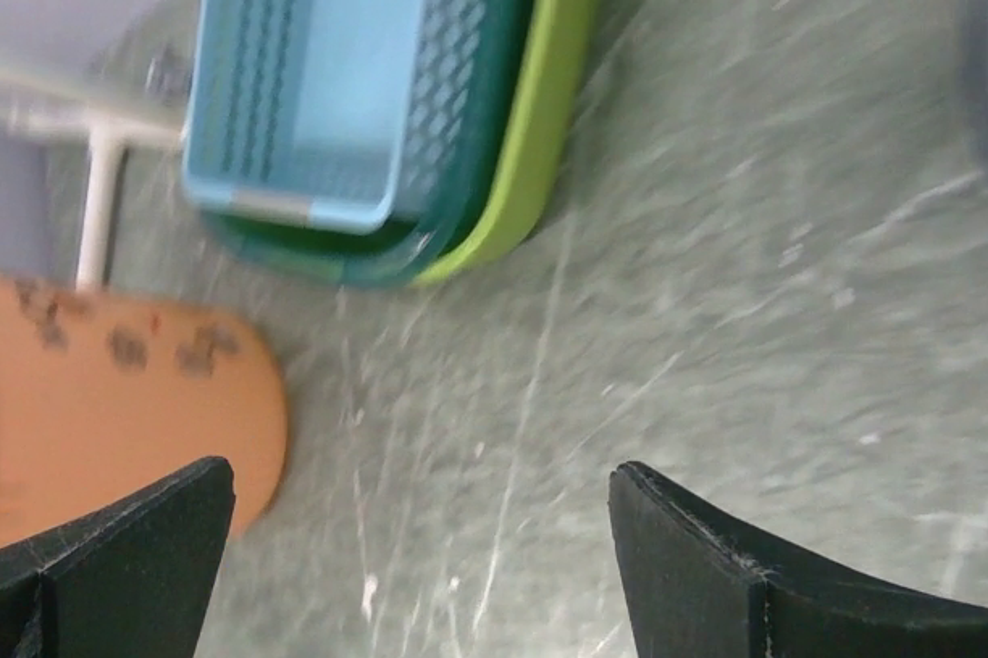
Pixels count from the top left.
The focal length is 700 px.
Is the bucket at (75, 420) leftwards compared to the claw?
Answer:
Yes
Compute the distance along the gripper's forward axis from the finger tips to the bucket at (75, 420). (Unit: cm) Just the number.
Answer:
17.4
